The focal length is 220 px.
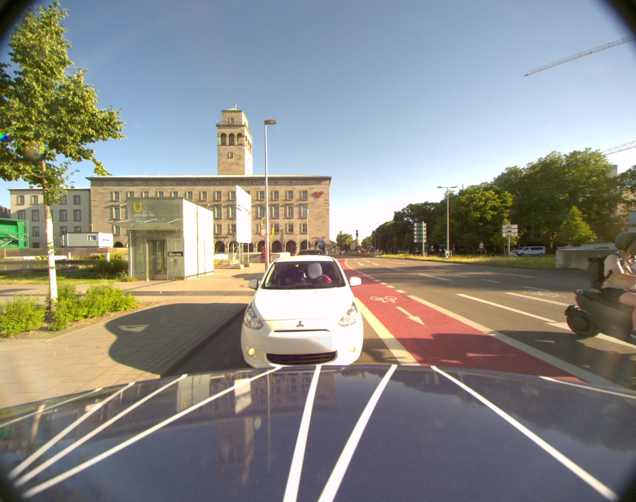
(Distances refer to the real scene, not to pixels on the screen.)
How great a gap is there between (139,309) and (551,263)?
68.5ft

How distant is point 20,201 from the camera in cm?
5801

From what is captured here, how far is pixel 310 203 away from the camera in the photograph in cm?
5591

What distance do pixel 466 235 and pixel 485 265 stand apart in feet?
134

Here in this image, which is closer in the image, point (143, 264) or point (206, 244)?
point (143, 264)

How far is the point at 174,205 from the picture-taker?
36.8 ft

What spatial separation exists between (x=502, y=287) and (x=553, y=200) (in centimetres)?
6188

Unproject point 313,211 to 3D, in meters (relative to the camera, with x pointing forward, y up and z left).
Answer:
(55.97, 10.62, 1.46)

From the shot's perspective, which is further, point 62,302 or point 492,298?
point 492,298

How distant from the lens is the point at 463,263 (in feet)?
65.8

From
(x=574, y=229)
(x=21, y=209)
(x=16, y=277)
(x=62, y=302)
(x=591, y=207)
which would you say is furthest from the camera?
(x=21, y=209)

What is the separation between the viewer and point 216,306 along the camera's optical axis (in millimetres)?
6555

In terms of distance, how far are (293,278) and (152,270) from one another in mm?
10774

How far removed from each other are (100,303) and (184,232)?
22.2ft

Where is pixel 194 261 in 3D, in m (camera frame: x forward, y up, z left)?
(12.28, -0.44, 6.87)

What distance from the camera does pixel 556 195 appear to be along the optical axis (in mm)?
49868

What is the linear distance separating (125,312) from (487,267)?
21102 millimetres

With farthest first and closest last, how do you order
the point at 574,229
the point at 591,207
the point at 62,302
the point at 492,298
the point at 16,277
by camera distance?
the point at 591,207, the point at 574,229, the point at 16,277, the point at 492,298, the point at 62,302

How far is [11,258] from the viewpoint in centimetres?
3641

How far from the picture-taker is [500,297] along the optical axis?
7.22 meters

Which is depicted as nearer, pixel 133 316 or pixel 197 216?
pixel 133 316

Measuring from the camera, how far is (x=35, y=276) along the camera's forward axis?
42.1 ft

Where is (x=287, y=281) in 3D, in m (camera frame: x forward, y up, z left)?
(4.78, -0.59, 0.68)
